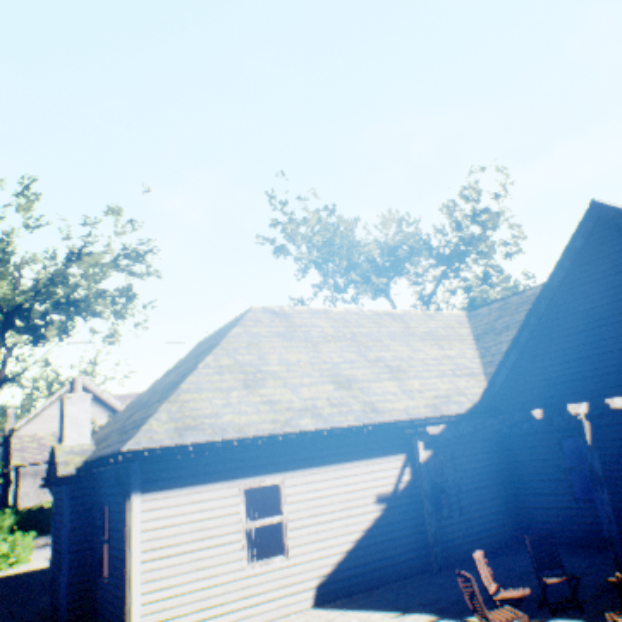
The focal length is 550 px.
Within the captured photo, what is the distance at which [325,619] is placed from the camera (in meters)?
11.1

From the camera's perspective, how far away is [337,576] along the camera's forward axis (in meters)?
12.4

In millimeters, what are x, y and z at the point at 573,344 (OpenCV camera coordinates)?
(6718, 837, 13767)

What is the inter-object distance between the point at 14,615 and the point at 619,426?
15939mm

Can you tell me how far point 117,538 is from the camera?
464 inches

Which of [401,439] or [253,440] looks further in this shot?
[401,439]

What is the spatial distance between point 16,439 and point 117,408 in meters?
10.5

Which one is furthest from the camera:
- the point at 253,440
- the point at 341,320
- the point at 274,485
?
the point at 341,320

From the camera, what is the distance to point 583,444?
1014 centimetres

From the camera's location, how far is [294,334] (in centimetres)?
1746

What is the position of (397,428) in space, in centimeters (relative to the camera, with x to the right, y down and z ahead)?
(218, 284, 1373)

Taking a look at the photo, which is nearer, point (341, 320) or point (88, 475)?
point (88, 475)

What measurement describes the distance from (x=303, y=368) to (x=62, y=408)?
21.1 ft

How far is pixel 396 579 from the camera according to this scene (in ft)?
42.9

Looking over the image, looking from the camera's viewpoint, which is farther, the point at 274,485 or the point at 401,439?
the point at 401,439

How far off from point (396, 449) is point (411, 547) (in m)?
2.19

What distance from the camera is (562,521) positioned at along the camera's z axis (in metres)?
14.1

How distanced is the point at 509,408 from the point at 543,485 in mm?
2115

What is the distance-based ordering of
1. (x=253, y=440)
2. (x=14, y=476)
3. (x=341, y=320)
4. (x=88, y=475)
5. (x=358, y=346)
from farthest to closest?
(x=14, y=476), (x=341, y=320), (x=358, y=346), (x=88, y=475), (x=253, y=440)

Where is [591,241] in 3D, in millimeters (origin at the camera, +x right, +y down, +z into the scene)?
(7081, -1746, 13249)

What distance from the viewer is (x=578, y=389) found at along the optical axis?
1366 cm

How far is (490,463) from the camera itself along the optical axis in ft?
50.6

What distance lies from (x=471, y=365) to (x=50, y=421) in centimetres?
4615
